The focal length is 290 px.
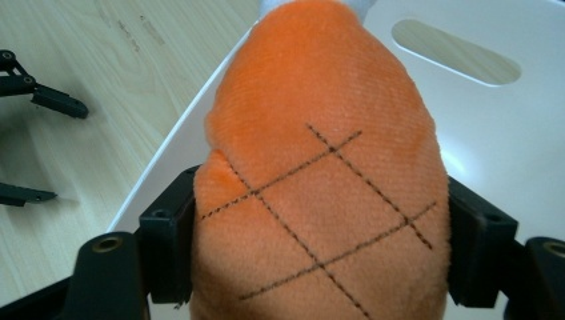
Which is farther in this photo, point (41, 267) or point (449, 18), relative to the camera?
point (41, 267)

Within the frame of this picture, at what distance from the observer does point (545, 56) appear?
0.17 meters

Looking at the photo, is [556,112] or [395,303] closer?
[395,303]

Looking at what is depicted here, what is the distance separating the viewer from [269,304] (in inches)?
2.55

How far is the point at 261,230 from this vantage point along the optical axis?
6.6 cm

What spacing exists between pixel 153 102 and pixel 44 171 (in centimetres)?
11.7

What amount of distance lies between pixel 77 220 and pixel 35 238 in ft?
0.12

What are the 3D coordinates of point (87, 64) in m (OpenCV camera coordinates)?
(-0.206, -0.102, 0.305)

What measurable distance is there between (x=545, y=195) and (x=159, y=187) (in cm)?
23.7

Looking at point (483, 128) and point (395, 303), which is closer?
point (395, 303)

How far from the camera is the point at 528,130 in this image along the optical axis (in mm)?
202

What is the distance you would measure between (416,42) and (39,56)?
16.14 inches

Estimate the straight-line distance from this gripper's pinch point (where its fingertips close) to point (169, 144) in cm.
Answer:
5.8

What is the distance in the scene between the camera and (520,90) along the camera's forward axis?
7.52 inches

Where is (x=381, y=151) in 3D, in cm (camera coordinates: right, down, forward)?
(2.3, -0.2, 6.6)

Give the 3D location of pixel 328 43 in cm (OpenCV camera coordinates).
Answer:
(1.1, -2.8, 7.0)

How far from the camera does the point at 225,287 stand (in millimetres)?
68

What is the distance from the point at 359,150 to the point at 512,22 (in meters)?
0.17

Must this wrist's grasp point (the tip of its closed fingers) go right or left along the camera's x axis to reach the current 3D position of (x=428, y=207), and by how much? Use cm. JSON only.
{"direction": "right", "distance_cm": 2.6}

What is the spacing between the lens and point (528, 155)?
8.10 inches

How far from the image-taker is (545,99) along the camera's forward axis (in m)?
0.18

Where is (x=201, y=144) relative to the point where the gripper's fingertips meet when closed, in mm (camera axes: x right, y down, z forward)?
(-45, -15, 17)

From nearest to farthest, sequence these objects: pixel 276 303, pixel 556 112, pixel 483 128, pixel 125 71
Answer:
pixel 276 303
pixel 556 112
pixel 483 128
pixel 125 71

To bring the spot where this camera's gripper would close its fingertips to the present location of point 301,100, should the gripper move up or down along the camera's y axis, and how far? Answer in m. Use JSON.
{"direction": "up", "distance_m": 0.022}

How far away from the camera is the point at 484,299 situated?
6.9 cm

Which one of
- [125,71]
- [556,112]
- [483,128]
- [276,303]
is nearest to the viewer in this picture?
[276,303]

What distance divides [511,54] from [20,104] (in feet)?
1.37
